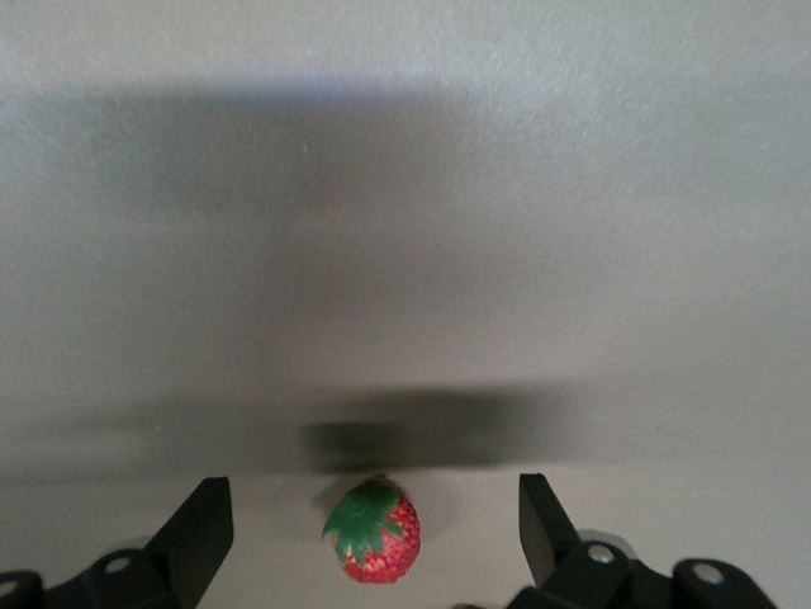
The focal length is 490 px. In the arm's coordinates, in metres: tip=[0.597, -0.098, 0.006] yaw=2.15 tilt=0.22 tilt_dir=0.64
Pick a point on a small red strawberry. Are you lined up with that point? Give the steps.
Small red strawberry: pixel (373, 527)
Where the gripper would land: (377, 458)
Offset right in the picture ≈ -0.001 m
Offset up in the picture ≈ -0.011 m
Picture right, in the arm's axes = (cos(yaw), sin(yaw)) = (cos(2.15), sin(2.15)) = (-0.547, 0.837)
Picture up, in the arm's axes = (-sin(yaw), cos(yaw)) = (-0.837, -0.547)
Move = offset right × picture right + offset up × picture up = -0.001 × (-0.547, 0.837) + (-0.011) × (-0.837, -0.547) = (0.010, 0.005) m
Goal = tip + move = (0.597, -0.098) + (0.010, 0.005) = (0.607, -0.093) m
Distance to move = √(0.010² + 0.005²) = 0.011 m
Lined up (within 0.02 m)? 0.011 < 0.02, so yes
